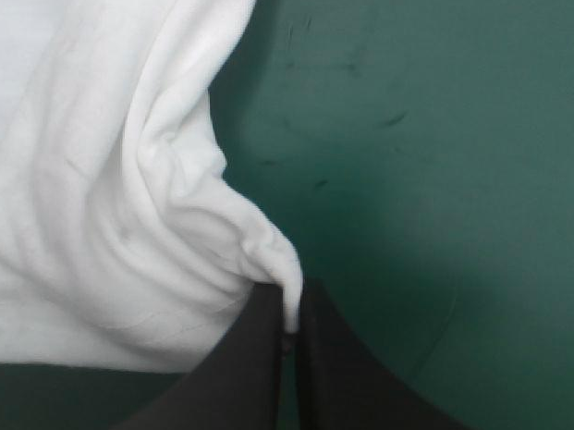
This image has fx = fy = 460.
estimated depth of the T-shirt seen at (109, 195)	11.9 cm
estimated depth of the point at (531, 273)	14.6 cm
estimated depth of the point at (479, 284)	14.5 cm
